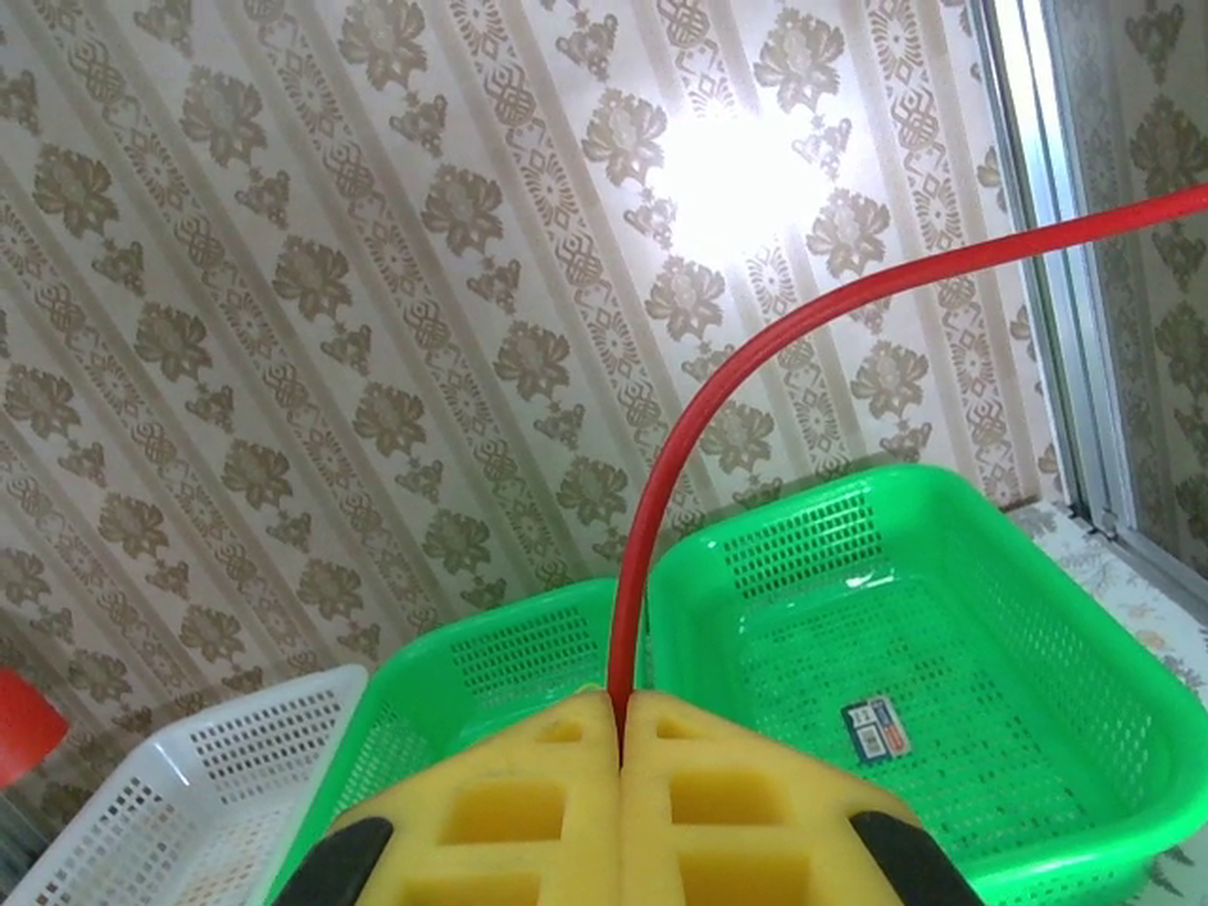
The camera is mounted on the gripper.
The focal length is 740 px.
width of the small printed label at pixel (874, 725) (centimeters): 3
camera range to the white basket (centimeters): 70
